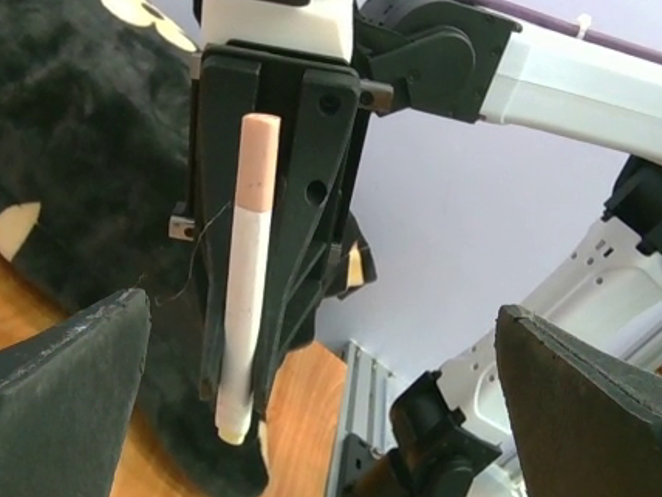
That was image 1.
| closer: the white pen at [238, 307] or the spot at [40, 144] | the white pen at [238, 307] |
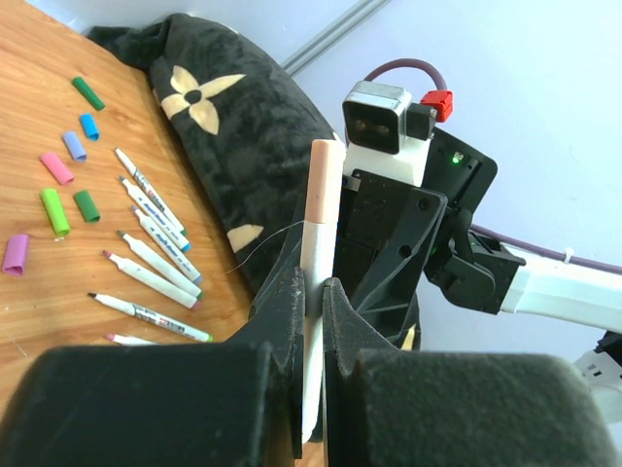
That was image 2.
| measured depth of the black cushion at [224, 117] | 561 mm |
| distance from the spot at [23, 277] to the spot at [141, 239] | 137 mm |
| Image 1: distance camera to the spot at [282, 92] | 227 mm |
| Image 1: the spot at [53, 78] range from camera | 445 mm |
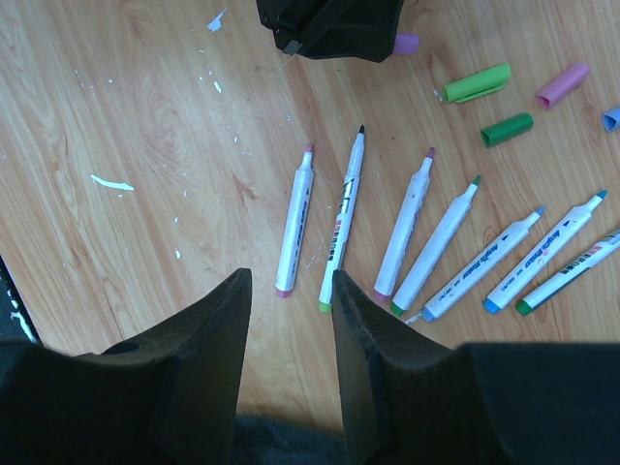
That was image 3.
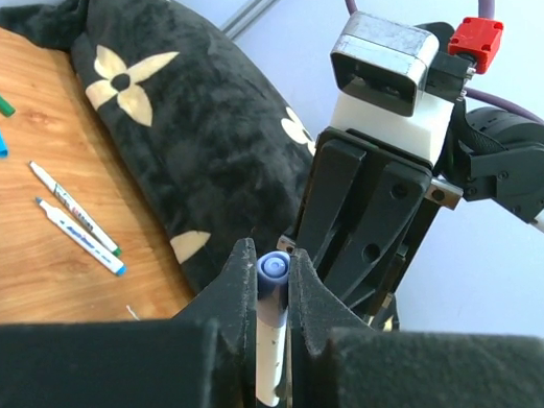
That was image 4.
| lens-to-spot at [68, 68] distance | 594 mm |
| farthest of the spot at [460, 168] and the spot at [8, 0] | the spot at [8, 0] |
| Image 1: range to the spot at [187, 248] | 443 mm |
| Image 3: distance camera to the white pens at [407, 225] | 260 mm |
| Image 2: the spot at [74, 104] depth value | 433 mm |
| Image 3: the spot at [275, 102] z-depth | 263 mm |
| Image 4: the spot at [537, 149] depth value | 248 mm |
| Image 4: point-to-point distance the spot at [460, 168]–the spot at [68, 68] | 561 mm |
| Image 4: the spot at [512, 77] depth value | 669 mm |
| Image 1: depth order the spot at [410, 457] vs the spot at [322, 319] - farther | the spot at [322, 319] |
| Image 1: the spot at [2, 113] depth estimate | 444 mm |
